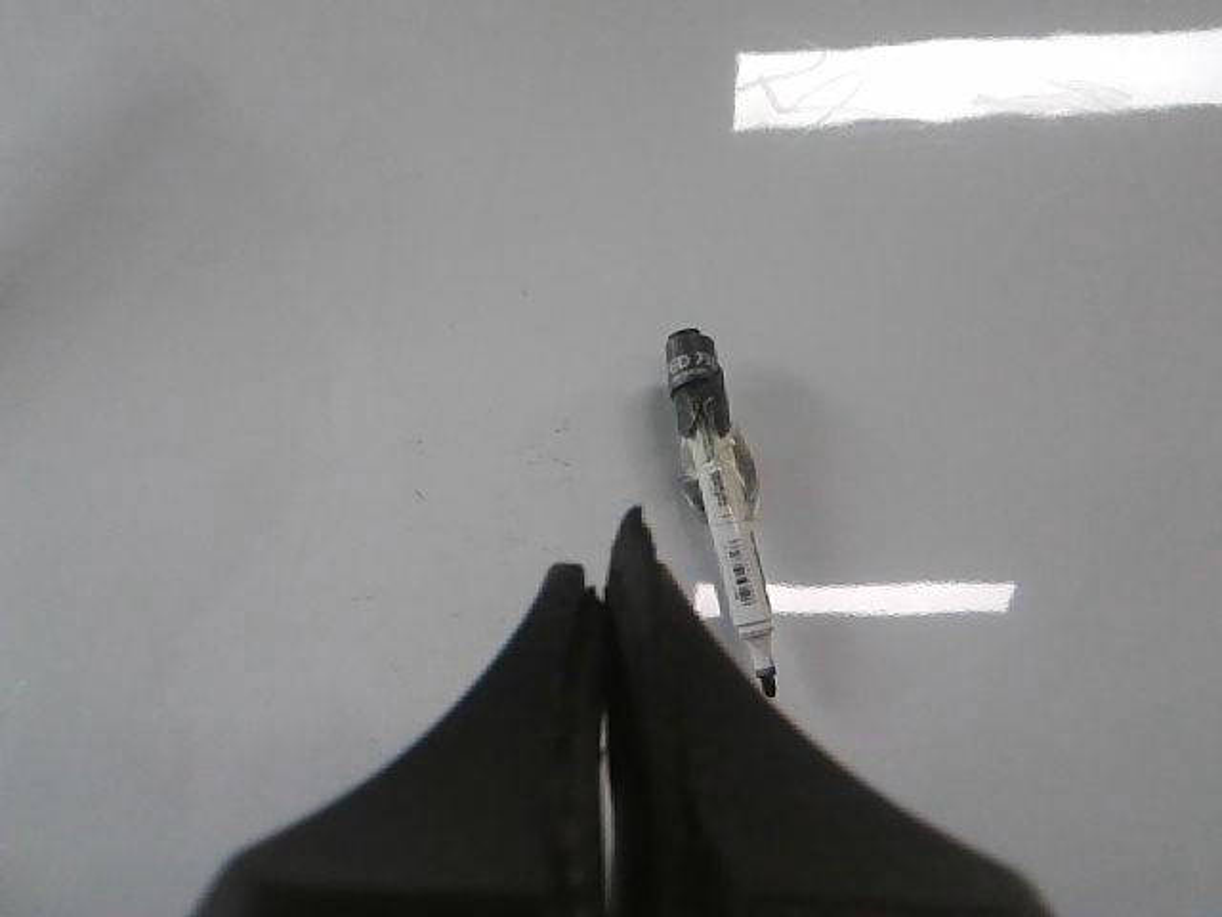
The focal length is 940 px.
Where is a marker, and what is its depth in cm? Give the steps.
Pixel: (715, 457)
Opposite edges: (697, 329), (744, 643)
Span in pixels = √((744 − 697)² + (643 − 329)²) = 317 px
Actual span ≈ 11.7 cm
Distance from the camera = focal length × actual span ÷ span in pixels = 940 × 11.7 ÷ 317 = 34.7 cm
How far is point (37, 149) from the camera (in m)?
0.42
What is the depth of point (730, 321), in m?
0.39
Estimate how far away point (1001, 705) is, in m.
0.34
